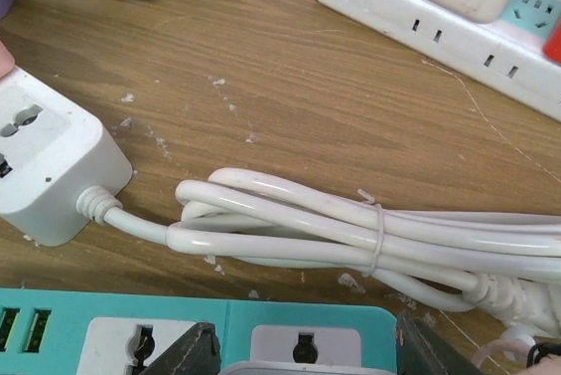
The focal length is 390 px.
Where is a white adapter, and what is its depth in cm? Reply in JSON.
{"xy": [51, 150], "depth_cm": 14.1}
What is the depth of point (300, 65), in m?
0.209
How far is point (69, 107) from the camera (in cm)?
15.0
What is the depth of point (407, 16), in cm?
20.2
